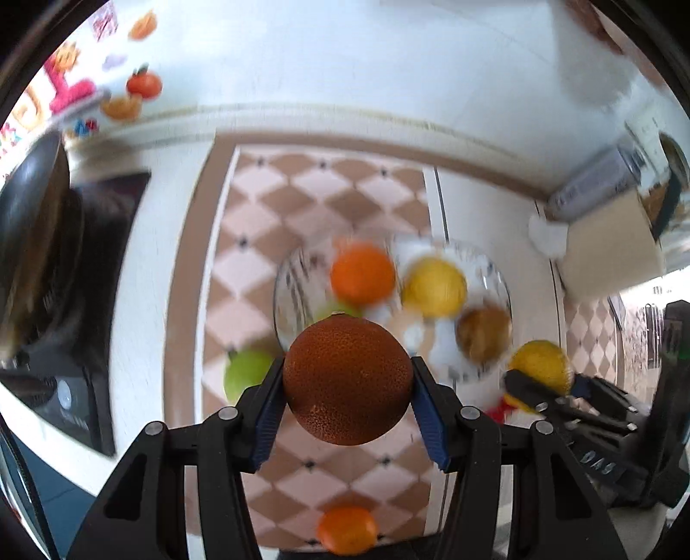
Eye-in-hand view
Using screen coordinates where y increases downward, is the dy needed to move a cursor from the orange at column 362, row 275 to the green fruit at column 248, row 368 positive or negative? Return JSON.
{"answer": "positive"}
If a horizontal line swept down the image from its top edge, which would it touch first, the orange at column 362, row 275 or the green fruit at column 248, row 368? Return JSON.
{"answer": "the orange"}
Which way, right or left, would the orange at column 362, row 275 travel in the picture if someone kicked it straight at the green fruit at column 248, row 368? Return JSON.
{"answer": "left"}
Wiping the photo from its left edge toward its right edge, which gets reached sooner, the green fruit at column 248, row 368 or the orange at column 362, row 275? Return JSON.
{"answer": "the green fruit"}
